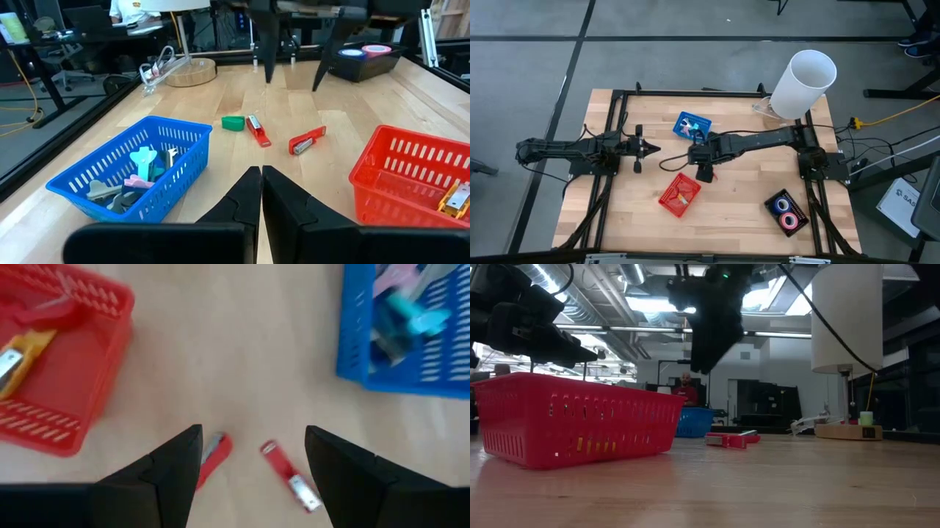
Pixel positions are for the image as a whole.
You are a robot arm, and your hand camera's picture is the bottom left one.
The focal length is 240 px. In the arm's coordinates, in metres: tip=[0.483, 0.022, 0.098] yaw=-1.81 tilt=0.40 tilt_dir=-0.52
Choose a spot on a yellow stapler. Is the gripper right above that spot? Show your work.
Yellow stapler: pixel (17, 356)
Where the gripper would land: (231, 420)
Gap right in the picture: about -0.161 m
Gap up in the picture: about 0.048 m
Picture right, in the arm's axes = (cos(yaw), sin(yaw)) = (cos(-1.81), sin(-1.81)) = (-0.237, -0.972)
Picture up, in the arm's axes = (-sin(yaw), cos(yaw)) = (0.972, -0.237)
Move = gap right * picture right + gap up * picture up = -0.161 * (-0.237, -0.972) + 0.048 * (0.972, -0.237) = (0.085, 0.145) m
Target = tip + move = (0.483, 0.022) + (0.085, 0.145) = (0.568, 0.167) m
Length of the move = sqrt(0.085^2 + 0.145^2) = 0.168 m
Lined up (within 0.02 m)? 0.168 >= 0.02, so no
